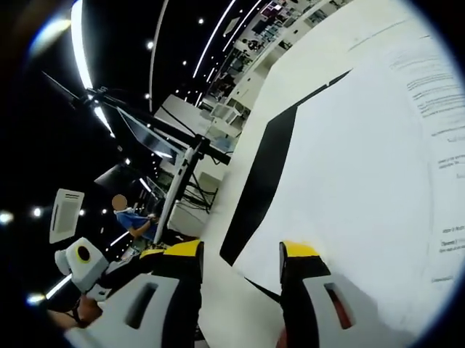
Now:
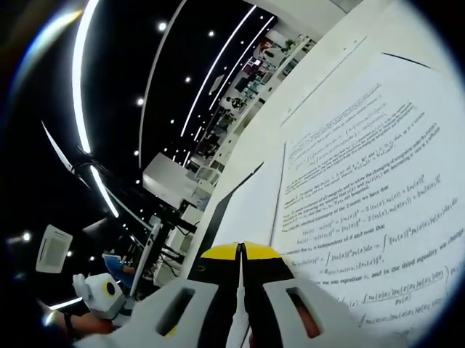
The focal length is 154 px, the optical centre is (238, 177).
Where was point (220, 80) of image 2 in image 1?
[235, 22]
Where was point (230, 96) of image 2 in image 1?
[246, 38]
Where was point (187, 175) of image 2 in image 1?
[201, 114]
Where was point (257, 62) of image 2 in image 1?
[278, 7]
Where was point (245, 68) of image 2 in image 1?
[265, 11]
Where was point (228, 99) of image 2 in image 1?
[244, 41]
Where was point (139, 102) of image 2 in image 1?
[149, 46]
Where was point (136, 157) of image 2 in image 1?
[147, 100]
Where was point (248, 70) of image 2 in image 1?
[267, 14]
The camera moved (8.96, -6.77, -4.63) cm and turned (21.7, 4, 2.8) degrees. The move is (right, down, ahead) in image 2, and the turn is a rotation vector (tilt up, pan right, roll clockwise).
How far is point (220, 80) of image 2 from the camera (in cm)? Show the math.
Same point in image 1: (235, 22)
Lens distortion: too large to triangulate
Depth ≈ 519.8 cm
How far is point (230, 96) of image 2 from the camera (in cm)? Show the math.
Same point in image 1: (246, 38)
Lens distortion: too large to triangulate
Depth ≈ 508.3 cm
